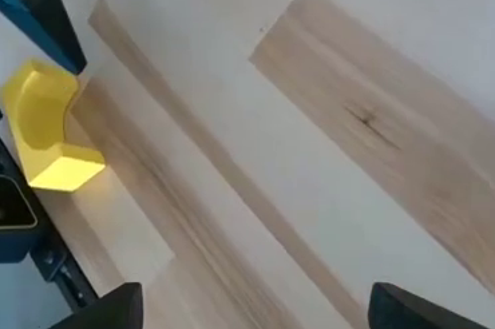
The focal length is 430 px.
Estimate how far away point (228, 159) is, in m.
0.19
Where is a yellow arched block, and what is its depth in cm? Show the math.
Pixel: (60, 165)
Endpoints: (28, 62), (72, 190)
Apparent size = √((72 - 28)² + (190 - 62)²) = 135 px
Actual size ≈ 6.9 cm
Depth = focal length × actual size / apparent size = 430 × 6.9 / 135 = 22.0 cm
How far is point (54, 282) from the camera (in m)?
0.25
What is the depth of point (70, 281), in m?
0.25
